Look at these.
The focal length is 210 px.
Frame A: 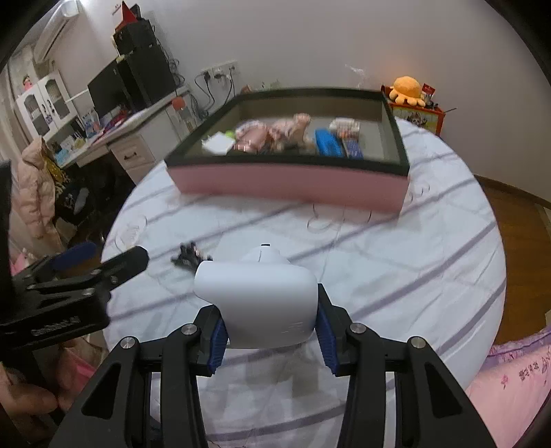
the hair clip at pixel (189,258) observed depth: 0.194 m
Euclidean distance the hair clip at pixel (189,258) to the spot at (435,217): 0.254 m
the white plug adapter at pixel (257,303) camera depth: 0.089 m
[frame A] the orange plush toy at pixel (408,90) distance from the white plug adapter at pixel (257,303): 1.109 m
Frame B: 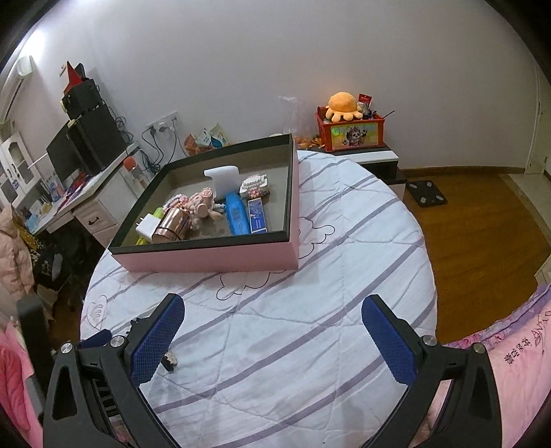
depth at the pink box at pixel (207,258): 0.235 m
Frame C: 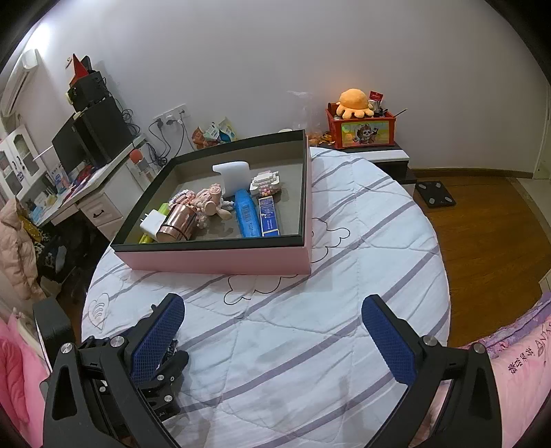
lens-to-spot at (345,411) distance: 0.118 m
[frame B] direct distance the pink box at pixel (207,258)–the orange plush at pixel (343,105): 0.981 m
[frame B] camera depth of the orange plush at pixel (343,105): 0.838 m
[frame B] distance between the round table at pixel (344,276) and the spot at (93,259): 2.078 m
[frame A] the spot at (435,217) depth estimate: 0.172 m
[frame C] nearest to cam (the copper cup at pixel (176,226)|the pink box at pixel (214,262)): The pink box
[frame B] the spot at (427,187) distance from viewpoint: 1.186 m
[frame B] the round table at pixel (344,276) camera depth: 0.208 m
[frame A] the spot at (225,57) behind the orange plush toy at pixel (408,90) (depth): 0.223 m
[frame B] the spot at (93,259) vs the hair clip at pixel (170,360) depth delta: 1.235 m
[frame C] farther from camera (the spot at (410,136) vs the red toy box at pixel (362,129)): The spot at (410,136)
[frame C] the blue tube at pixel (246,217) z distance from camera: 0.270 m
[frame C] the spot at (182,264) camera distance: 0.243 m
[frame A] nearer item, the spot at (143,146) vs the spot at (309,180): The spot at (309,180)
